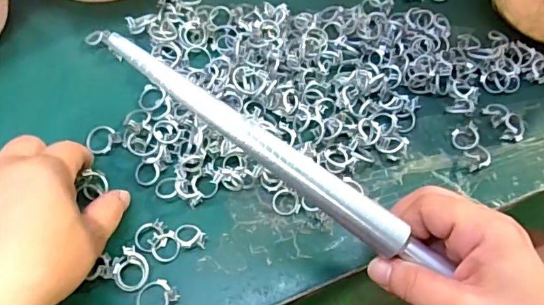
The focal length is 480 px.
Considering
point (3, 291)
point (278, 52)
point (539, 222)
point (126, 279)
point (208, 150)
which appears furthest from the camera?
point (539, 222)

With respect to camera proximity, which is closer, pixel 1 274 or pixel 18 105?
pixel 1 274

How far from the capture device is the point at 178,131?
1.134 feet

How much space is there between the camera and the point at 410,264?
0.252m

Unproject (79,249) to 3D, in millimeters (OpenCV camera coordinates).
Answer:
(-101, 51, 251)

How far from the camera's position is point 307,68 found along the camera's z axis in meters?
0.370

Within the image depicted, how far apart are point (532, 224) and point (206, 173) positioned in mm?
1021

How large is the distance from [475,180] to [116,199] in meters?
0.248

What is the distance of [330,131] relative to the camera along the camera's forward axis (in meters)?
0.339

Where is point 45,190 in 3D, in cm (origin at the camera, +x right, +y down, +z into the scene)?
(-11.5, 2.0, 24.1)

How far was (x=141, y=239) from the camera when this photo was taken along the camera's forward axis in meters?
0.309

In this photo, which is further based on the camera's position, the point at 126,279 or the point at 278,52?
the point at 278,52

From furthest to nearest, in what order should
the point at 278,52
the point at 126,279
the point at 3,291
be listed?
the point at 278,52 → the point at 126,279 → the point at 3,291

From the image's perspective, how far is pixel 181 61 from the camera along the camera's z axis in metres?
0.372

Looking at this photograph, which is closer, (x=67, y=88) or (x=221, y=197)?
(x=221, y=197)

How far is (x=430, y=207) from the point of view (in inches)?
9.97

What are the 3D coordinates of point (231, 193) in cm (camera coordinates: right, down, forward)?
(-2.8, 2.8, 33.3)

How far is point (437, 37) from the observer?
0.389 meters

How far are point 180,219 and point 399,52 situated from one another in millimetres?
215

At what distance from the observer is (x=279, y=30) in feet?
1.260

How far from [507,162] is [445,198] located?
0.411 ft

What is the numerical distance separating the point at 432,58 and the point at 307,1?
0.121m

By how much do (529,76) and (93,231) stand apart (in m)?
0.339
